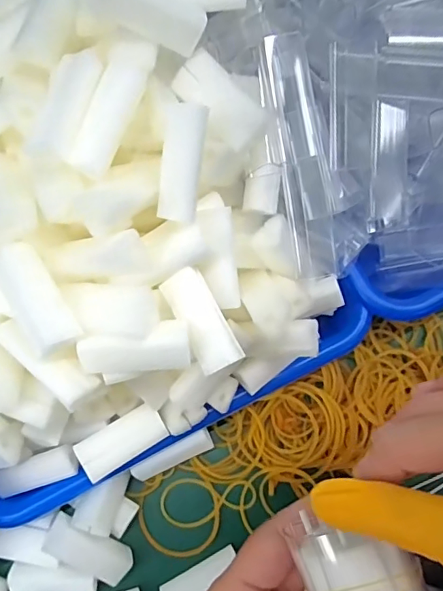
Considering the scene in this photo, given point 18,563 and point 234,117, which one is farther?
point 18,563

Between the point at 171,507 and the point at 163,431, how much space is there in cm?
5.6

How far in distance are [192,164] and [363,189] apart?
94 mm

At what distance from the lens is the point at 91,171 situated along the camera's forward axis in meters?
0.207

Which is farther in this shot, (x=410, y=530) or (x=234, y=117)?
(x=234, y=117)

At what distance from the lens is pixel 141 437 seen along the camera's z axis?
25.2cm

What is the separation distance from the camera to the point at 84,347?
20.1cm

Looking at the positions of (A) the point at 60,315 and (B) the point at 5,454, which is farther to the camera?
(B) the point at 5,454

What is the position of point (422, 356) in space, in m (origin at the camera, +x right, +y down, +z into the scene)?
(0.116, 0.036, 0.295)

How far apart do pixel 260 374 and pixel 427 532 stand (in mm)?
127

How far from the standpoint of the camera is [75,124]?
202 millimetres

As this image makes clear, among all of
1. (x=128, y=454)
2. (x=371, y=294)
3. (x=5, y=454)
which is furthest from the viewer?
(x=371, y=294)

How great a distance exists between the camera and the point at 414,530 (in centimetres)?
14.8

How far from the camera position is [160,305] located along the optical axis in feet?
0.727

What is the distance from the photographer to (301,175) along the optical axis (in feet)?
0.806

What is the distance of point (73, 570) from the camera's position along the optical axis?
255mm

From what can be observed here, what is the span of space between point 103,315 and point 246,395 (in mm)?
100

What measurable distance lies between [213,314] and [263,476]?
0.384 ft

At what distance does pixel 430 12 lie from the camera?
247 mm

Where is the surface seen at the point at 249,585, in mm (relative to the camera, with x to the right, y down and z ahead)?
(11, 115, 196)

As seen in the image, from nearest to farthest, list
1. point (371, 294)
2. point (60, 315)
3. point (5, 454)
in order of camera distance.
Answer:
point (60, 315) → point (5, 454) → point (371, 294)

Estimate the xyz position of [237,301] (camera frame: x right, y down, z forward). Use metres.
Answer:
(0.007, 0.003, 0.229)

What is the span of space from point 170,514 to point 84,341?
132 mm
